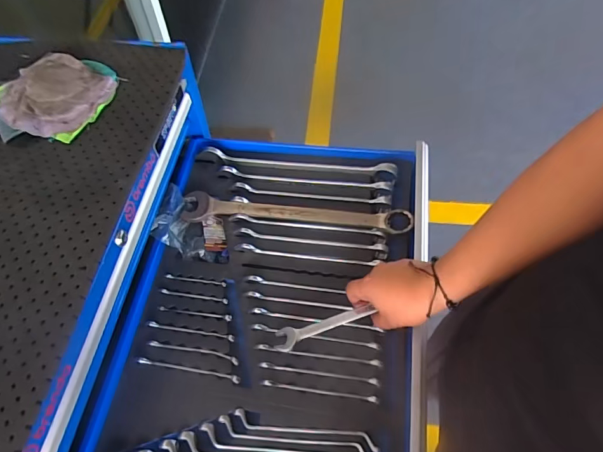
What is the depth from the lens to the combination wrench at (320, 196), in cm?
65.4
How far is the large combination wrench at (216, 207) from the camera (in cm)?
63.5
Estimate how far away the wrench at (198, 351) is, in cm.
55.9
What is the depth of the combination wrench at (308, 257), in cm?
60.7
